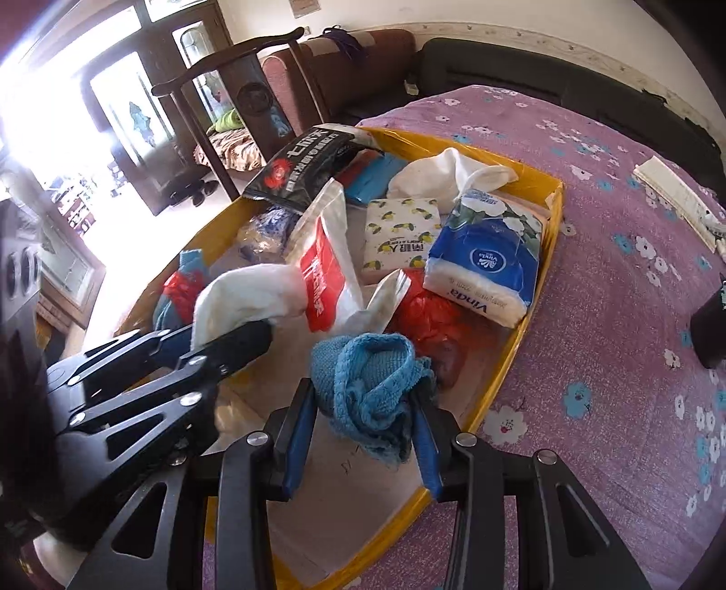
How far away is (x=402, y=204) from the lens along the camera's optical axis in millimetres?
191

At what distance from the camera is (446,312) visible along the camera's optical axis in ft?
0.430

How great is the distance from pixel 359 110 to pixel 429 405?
1389mm

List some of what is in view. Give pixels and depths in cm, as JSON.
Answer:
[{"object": "blue-and-white tissue pack", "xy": [490, 263], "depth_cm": 12.0}, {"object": "wadded blue knitted cloth", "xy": [368, 386], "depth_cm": 10.3}]

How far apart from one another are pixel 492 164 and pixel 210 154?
675mm

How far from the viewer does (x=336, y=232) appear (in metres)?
0.155

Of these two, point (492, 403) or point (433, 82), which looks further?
point (433, 82)

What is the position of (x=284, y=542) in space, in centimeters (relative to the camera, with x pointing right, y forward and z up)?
(-4.0, 10.8, -12.4)

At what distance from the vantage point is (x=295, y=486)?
0.226 feet

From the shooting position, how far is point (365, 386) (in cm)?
10.3

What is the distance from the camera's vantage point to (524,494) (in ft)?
0.194

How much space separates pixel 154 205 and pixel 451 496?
3258mm

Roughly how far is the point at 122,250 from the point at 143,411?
3.133m

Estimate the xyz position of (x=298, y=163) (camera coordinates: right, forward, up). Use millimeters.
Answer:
(-48, 197, 120)

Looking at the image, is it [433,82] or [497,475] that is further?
[433,82]

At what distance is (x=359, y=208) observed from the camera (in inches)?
8.76

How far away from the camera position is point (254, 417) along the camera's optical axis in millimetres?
136

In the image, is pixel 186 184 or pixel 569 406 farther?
pixel 186 184
